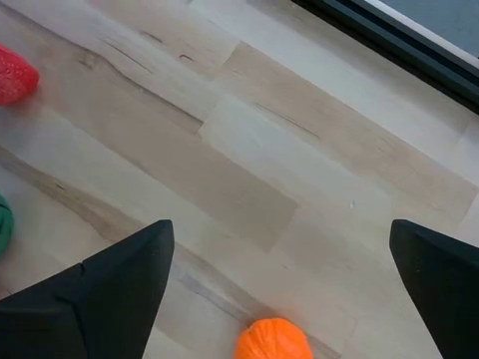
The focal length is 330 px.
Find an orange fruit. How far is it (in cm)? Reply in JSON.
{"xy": [272, 338], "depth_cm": 20.5}
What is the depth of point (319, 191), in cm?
24.9
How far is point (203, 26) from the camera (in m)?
0.266
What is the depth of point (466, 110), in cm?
26.1
